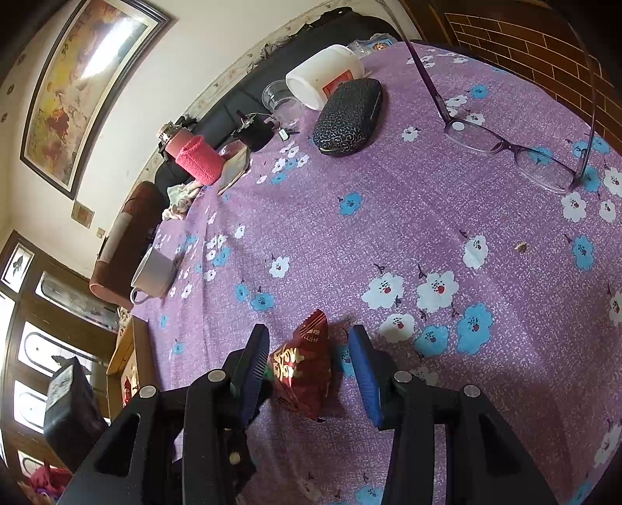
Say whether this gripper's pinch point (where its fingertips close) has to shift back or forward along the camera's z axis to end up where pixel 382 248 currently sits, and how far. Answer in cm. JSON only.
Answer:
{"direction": "forward", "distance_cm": 3.5}

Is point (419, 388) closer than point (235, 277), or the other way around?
point (419, 388)

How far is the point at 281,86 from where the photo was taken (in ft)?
1.147

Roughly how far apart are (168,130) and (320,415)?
0.573 meters

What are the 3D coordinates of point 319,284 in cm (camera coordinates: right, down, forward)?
(0.9, 1.3, 18.4)

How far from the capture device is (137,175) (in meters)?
1.529

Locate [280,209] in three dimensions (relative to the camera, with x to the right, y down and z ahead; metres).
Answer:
(-0.030, -0.066, 0.262)

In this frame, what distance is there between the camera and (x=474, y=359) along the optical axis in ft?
0.321

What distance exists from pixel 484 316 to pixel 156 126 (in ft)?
6.485

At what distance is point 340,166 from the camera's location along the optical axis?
232 mm

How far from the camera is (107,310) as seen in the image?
245.1 centimetres

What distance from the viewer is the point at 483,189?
0.129 m

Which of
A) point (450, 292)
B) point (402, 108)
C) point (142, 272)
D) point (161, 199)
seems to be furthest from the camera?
point (161, 199)

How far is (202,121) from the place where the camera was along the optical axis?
3.953 feet

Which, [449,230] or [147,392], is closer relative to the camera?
[147,392]

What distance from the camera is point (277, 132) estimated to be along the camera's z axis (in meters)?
0.406

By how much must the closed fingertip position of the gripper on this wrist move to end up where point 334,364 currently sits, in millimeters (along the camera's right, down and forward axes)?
(16, 27, 18)

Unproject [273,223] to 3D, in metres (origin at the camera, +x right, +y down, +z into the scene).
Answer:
(-0.037, -0.048, 0.257)

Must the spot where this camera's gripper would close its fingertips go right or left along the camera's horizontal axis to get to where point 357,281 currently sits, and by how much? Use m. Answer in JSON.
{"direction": "right", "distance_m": 0.034}

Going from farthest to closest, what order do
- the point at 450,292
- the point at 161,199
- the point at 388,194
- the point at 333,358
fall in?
the point at 161,199 → the point at 388,194 → the point at 333,358 → the point at 450,292

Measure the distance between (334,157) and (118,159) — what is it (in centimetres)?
208.9

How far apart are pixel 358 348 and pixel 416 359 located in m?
0.045

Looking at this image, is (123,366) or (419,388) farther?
(123,366)

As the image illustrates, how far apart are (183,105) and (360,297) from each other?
1.776 m

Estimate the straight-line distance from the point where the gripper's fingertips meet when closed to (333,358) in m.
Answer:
0.035

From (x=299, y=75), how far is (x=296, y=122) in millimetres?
101

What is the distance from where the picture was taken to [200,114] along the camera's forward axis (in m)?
1.283
